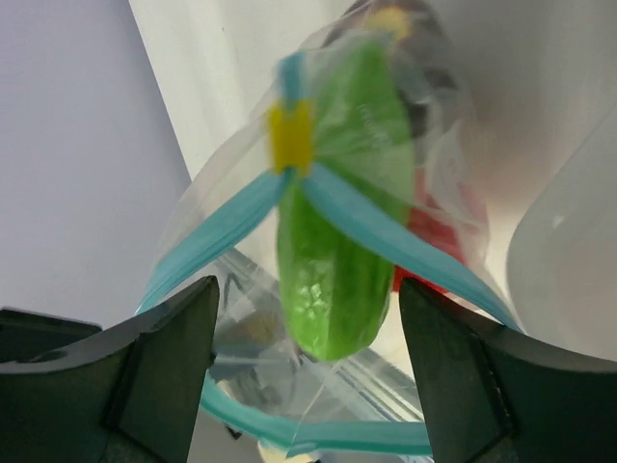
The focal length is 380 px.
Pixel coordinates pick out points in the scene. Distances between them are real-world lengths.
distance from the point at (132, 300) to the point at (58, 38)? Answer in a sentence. They're about 19.4 in apart.
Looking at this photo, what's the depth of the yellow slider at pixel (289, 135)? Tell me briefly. Around 4.8 in.
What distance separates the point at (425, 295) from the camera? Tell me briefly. Estimated at 4.7 in.
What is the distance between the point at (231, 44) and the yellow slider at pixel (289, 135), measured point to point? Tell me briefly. Looks like 12.6 in.
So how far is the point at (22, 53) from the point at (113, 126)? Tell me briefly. About 6.2 in apart.
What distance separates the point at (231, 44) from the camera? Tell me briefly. About 15.2 in.
